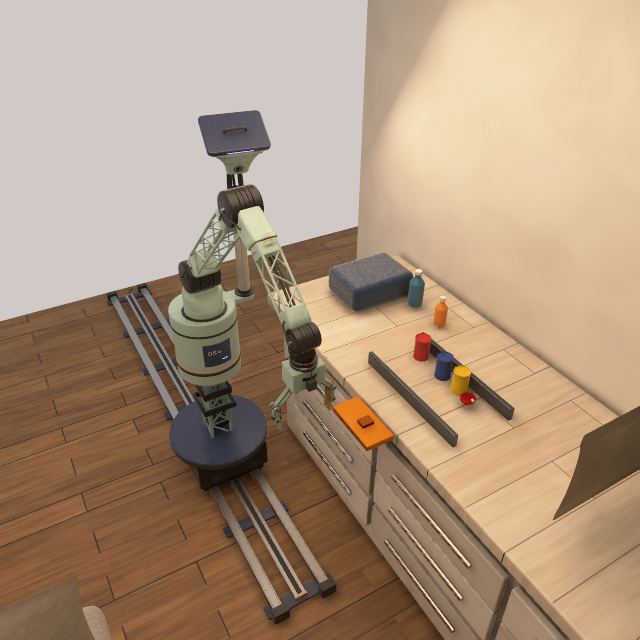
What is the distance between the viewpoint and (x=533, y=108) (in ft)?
7.183

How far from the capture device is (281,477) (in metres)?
3.118

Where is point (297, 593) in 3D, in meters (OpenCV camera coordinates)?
(-0.096, 1.172, 2.574)

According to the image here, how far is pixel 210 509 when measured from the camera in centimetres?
295.6

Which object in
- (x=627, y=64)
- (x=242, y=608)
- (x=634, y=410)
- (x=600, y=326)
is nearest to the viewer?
(x=634, y=410)

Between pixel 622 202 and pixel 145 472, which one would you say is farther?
pixel 145 472

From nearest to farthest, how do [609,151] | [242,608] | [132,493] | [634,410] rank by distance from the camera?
[634,410] < [609,151] < [242,608] < [132,493]

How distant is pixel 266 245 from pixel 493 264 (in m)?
1.213

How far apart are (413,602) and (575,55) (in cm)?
220.8

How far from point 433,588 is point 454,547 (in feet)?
1.197

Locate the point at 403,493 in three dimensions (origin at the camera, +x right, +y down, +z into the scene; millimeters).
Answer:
(320, 665, 2304)

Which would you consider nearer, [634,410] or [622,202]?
[634,410]

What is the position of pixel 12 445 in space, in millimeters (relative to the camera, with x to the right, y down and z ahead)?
(-1685, 688, 3293)

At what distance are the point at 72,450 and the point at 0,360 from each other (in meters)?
1.053

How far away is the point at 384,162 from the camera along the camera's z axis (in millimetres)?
3108

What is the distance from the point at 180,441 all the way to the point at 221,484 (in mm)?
308

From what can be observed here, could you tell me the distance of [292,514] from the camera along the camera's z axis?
2.933 meters

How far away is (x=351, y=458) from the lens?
2636 millimetres

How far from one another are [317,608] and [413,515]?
2.140 feet

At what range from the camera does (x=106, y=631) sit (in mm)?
1985

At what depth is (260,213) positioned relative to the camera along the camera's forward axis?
6.125ft

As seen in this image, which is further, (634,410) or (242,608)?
(242,608)

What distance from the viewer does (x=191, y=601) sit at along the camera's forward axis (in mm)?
2573
